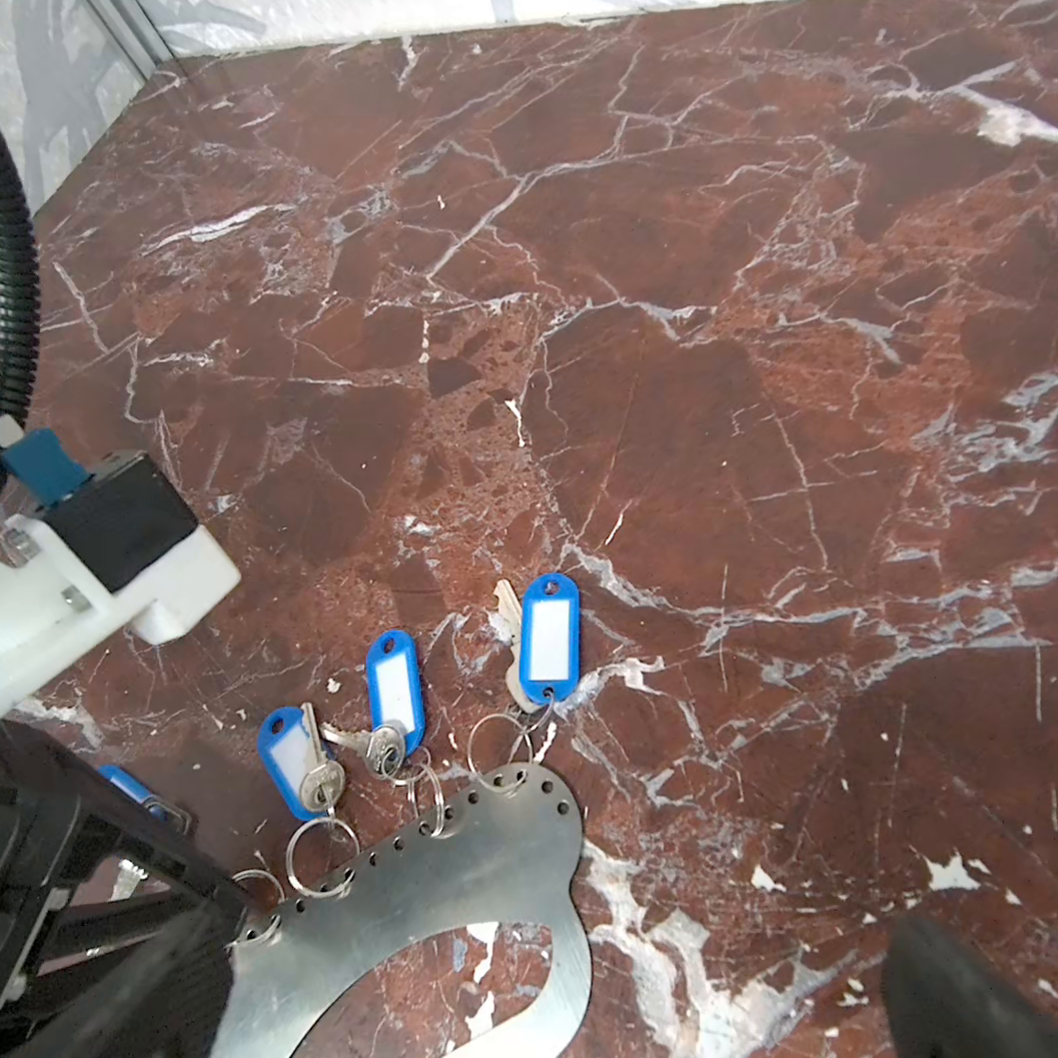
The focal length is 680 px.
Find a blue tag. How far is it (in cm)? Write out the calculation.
Location: (552, 604)
Edges: (549, 574), (549, 703)
Size in the image = 703 − 574 = 129 px
Actual size ≈ 4.7 cm
Depth = focal length × actual size ÷ size in the image = 680 × 4.7 ÷ 129 = 24.8 cm
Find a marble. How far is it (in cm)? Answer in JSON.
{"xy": [965, 337], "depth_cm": 25.6}
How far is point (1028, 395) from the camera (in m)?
0.24
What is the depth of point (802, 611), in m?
0.23
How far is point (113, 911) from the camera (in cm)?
21.3
